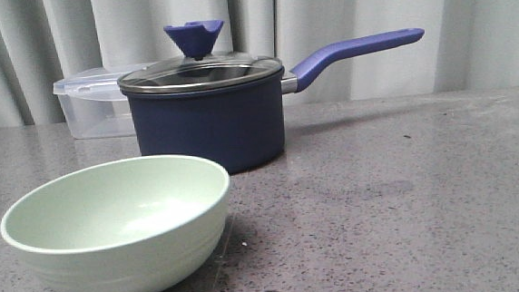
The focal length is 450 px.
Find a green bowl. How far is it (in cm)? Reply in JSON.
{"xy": [117, 225], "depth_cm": 33.3}
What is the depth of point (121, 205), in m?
0.338
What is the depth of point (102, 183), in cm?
33.2
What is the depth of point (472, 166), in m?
0.399
